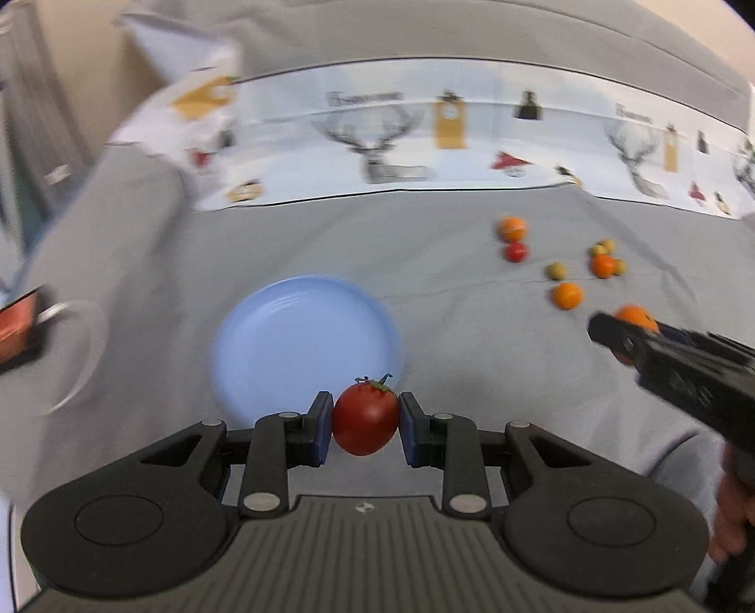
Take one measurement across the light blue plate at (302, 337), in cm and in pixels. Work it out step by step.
True size ≈ 20.0 cm
Edge pixels: (212, 371), (390, 317)
Size in the image = √((390 - 212)² + (371 - 317)²) = 186 px
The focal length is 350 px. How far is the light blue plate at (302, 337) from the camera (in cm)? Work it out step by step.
Depth = focal length × true size / size in the image = 350 × 20.0 / 186 = 37.6 cm
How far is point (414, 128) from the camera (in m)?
0.591
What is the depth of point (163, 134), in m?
0.421
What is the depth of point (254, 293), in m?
0.398
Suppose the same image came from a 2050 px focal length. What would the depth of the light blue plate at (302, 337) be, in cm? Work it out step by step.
Depth = focal length × true size / size in the image = 2050 × 20.0 / 186 = 220.4 cm
